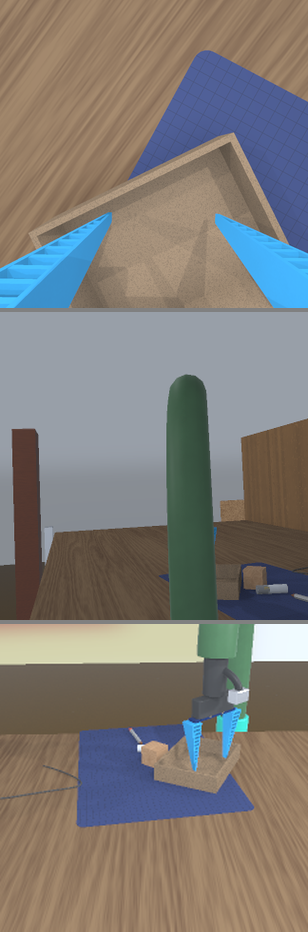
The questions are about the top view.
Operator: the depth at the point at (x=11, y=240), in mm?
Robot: I'd say 178 millimeters.
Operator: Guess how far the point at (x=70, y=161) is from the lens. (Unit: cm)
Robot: I'd say 17.5 centimeters.
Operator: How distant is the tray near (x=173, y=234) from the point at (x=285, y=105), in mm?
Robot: 163 millimeters
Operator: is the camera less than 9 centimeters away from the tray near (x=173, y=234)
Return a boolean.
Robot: false
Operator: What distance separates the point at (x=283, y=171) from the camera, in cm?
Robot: It's about 16.7 centimeters away.
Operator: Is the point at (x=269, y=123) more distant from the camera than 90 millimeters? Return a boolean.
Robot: true
